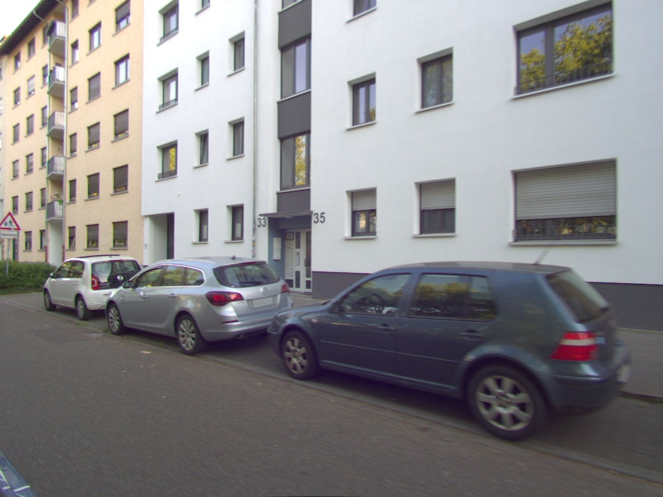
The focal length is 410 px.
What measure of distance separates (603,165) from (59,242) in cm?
2958

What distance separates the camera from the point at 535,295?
3491 mm

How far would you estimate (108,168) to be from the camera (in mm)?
21125

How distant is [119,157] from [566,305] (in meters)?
21.7

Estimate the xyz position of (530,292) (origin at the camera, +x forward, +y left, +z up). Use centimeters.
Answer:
(355, -168, -36)

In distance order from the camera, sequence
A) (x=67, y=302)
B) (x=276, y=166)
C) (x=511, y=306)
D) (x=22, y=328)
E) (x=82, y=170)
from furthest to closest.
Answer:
1. (x=82, y=170)
2. (x=276, y=166)
3. (x=67, y=302)
4. (x=22, y=328)
5. (x=511, y=306)

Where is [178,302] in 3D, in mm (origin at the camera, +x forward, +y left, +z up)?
(6518, 2448, -842)

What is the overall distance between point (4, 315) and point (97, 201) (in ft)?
41.8

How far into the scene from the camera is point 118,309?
7.81 m

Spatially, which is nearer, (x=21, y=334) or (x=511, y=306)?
(x=511, y=306)

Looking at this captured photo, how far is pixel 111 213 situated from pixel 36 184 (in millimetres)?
11770

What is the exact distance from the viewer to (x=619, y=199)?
7832mm

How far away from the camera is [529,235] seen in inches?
347

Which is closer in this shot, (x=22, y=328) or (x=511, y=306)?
(x=511, y=306)

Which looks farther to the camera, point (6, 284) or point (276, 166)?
point (6, 284)

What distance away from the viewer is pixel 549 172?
855 centimetres

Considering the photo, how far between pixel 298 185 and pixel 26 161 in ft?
89.3

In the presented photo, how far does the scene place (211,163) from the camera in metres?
15.3

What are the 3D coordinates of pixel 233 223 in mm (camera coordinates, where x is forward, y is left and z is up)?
(14992, 3591, 915)

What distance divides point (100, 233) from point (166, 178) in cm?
685

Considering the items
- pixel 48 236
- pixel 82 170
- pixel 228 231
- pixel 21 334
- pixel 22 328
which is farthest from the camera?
pixel 48 236

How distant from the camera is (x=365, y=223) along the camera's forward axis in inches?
447

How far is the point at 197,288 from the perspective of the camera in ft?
20.8
